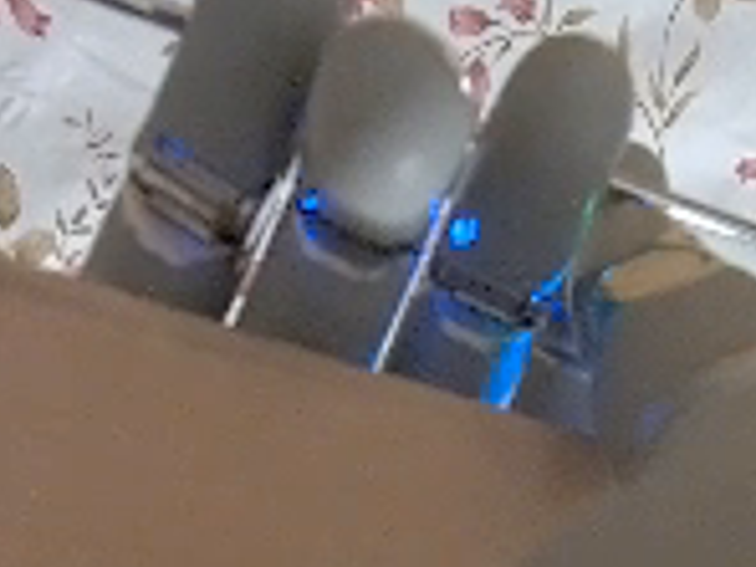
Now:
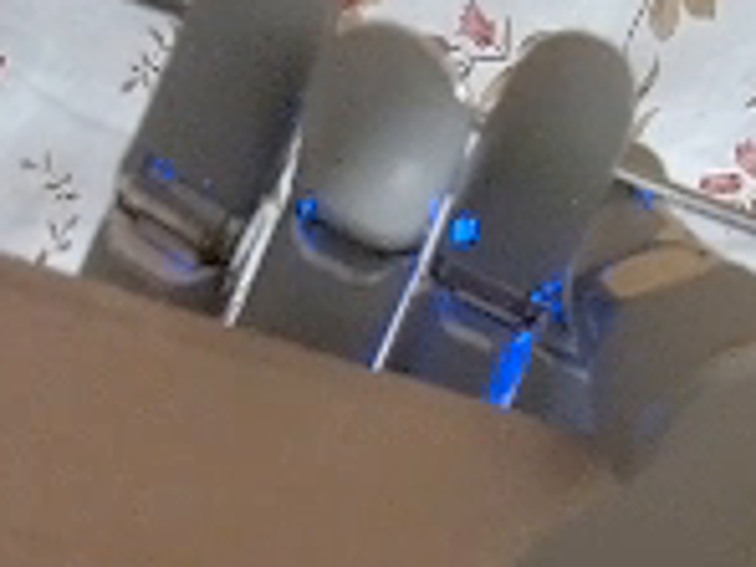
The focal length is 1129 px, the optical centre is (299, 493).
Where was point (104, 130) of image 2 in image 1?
[143, 92]
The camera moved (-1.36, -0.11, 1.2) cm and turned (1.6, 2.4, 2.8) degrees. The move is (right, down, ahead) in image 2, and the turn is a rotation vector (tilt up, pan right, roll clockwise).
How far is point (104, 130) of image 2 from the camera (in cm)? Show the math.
Same point in image 1: (143, 92)
Lens distortion: small, but non-square pixels can throw off triangulation
Depth ≈ 53.5 cm
